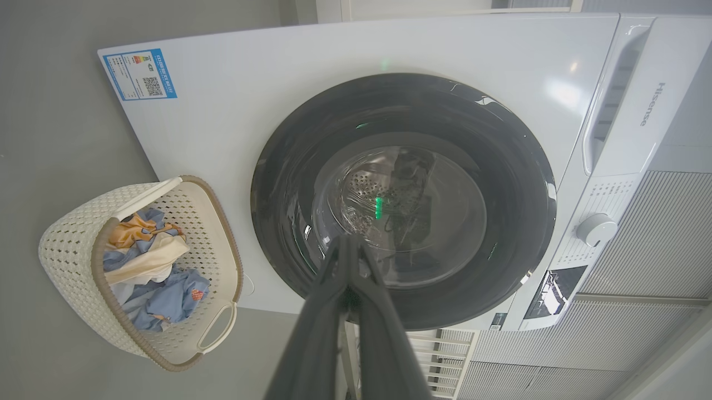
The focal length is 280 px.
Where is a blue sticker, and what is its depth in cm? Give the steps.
Pixel: (137, 67)
Endpoints: (136, 51), (143, 98)
Apparent size = √((143 - 136)² + (98 - 51)²) = 48 px
Physical size ≈ 6.5 cm
Depth = focal length · physical size / apparent size = 280 · 6.5 / 48 = 37.9 cm
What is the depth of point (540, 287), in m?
0.495
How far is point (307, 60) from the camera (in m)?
0.341
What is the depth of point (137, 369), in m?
0.472
